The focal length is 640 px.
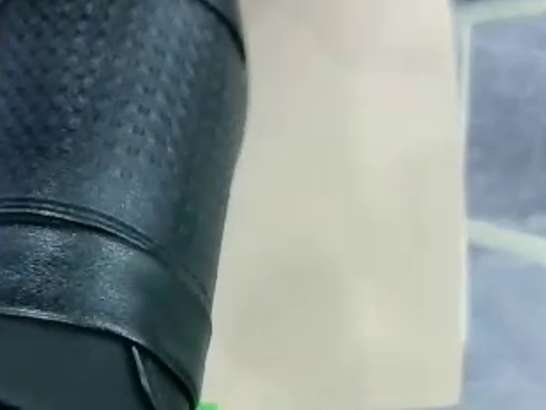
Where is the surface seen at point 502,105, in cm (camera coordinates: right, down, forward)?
(48.8, -21.4, 128.7)

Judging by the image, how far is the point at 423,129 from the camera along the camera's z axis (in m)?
0.39

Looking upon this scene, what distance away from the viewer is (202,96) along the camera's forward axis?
0.14 m

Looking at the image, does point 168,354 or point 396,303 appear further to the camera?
point 396,303

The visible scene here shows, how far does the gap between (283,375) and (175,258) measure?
0.977ft

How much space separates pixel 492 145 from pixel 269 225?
1025mm

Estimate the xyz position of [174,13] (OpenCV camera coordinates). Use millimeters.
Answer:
(-22, -45, 143)

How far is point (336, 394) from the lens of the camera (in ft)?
1.35

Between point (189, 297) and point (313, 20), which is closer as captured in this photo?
point (189, 297)

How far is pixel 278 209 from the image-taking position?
395mm

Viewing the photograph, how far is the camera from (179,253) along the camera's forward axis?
0.427 feet

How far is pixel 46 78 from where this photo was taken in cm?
12.9

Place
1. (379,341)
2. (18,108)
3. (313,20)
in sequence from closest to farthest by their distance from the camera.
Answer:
(18,108) → (313,20) → (379,341)

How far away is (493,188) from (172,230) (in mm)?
1276

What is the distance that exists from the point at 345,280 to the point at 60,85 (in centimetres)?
29.7

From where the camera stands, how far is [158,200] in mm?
129

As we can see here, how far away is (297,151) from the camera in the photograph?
0.39 metres

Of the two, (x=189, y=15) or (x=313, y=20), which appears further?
(x=313, y=20)

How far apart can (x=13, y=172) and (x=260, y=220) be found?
27.8cm

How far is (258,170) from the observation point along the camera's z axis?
0.39 metres

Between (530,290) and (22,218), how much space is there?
137.4 centimetres

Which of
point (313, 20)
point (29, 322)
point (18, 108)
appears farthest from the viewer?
point (313, 20)

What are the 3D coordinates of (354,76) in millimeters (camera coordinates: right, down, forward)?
(51, -79, 387)
